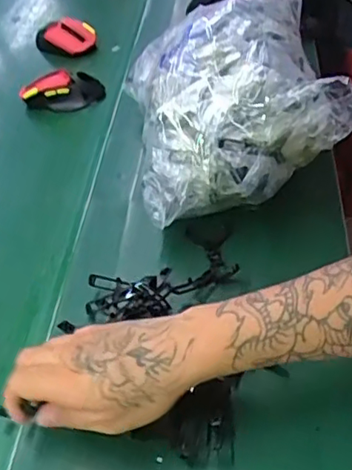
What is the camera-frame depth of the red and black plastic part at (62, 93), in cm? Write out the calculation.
Edges: (19, 92), (106, 92)
Real size across the view ≈ 12.5 cm
Size in pixels = 106 − 19 = 87 px
Focal length ≈ 570 px
Depth = focal length × real size ÷ size in pixels = 570 × 12.5 ÷ 87 = 81.9 cm
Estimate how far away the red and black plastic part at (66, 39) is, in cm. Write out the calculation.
Edges: (36, 34), (96, 46)
Real size across the view ≈ 10.1 cm
Size in pixels = √((96 − 36)² + (46 − 34)²) = 61 px
Depth = focal length × real size ÷ size in pixels = 570 × 10.1 ÷ 61 = 94.4 cm
